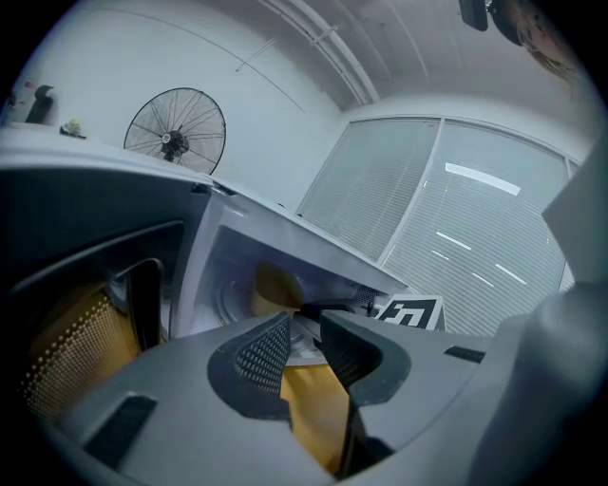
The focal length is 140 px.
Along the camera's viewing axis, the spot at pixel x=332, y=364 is 8.3 cm out.
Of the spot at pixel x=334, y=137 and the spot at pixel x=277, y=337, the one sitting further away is the spot at pixel x=334, y=137.
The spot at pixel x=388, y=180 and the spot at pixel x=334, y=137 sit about 110.1 cm from each other.
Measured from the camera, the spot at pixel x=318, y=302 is 22.7 cm away.
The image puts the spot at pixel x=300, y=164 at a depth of 156.2 cm.
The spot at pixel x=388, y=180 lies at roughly 99.5 cm from the camera.
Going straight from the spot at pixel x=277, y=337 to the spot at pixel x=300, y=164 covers 176.8 cm.
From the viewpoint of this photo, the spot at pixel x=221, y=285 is 27.5 cm away.
